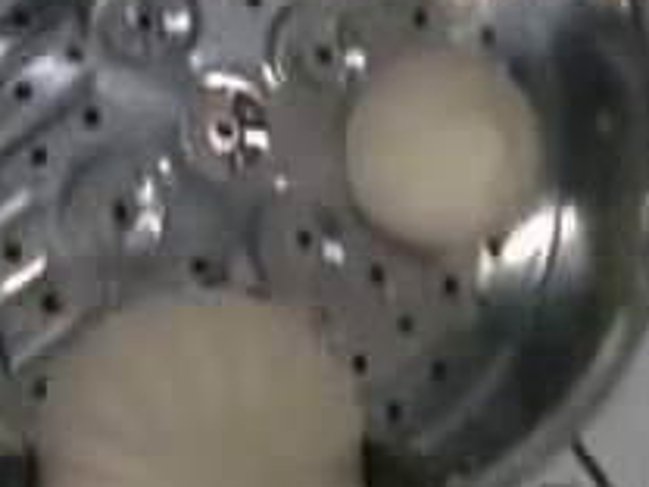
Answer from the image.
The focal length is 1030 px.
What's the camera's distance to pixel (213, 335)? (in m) 0.238
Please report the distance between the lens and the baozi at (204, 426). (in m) 0.233
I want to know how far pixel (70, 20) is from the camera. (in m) 0.383
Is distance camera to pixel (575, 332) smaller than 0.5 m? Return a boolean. True
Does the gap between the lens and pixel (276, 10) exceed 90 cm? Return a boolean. False
